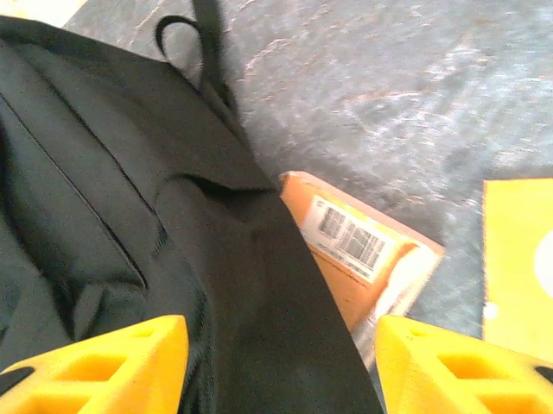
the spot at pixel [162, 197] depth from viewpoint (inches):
6
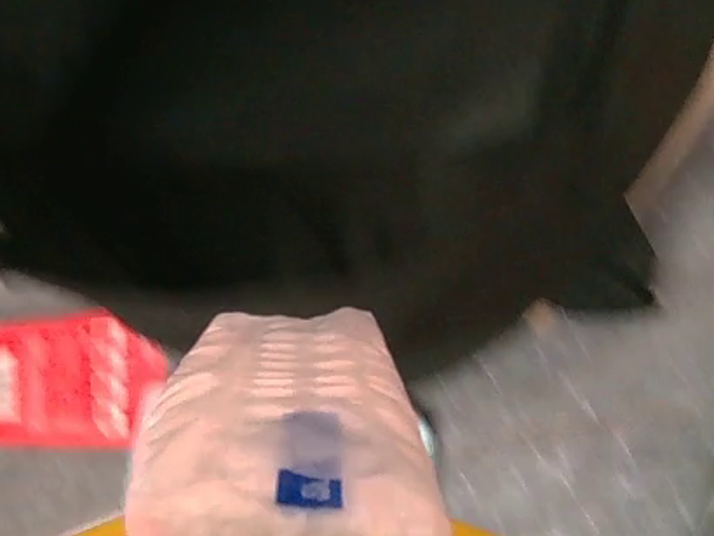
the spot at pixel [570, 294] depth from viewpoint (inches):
12
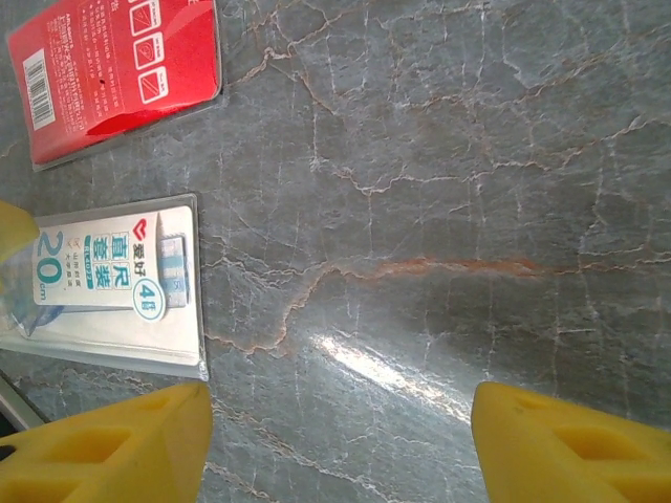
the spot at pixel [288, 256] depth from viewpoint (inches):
7
